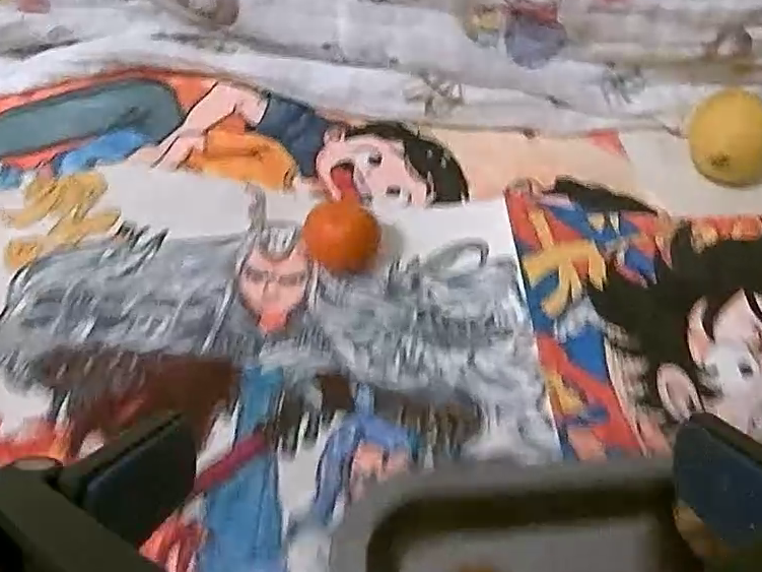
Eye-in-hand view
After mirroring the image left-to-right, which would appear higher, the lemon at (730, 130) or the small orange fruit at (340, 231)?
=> the lemon
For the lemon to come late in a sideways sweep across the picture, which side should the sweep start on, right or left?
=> left
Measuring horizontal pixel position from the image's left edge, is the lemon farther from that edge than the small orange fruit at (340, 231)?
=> yes
